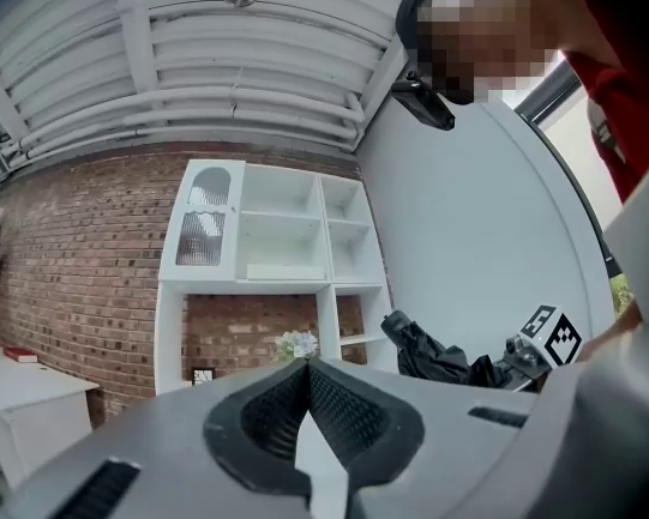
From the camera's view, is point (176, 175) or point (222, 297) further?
point (176, 175)

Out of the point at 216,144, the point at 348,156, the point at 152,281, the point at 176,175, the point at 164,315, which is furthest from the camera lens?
the point at 348,156

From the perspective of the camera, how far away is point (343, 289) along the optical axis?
85.9cm

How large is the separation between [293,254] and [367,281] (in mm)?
444

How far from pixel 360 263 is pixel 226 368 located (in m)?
0.95

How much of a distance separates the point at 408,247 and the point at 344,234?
1.591ft

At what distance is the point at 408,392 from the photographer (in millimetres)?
60

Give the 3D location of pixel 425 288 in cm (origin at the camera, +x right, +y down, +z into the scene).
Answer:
(63.7, 17.4, 107.5)

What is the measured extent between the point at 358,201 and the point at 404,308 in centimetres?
78.3

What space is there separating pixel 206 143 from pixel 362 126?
1.38 m

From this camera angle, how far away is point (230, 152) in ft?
4.11

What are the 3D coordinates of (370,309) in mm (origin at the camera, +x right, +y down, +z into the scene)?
(253, 274, 967)

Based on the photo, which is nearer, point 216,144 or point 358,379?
point 358,379

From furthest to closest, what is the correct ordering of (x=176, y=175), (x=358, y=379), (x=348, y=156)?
(x=348, y=156) → (x=176, y=175) → (x=358, y=379)

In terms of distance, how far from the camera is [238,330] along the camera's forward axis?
83.0 cm

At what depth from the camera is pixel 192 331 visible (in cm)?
73.7

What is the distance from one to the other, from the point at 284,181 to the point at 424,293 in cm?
109.3

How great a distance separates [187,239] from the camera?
0.61 m

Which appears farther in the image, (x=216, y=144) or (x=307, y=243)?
(x=216, y=144)

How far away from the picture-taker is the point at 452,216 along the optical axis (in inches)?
37.26

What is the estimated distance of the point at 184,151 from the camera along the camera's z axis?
1104mm

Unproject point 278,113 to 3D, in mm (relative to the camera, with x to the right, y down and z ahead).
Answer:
(-330, -1171, 1202)

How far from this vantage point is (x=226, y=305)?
2.791ft
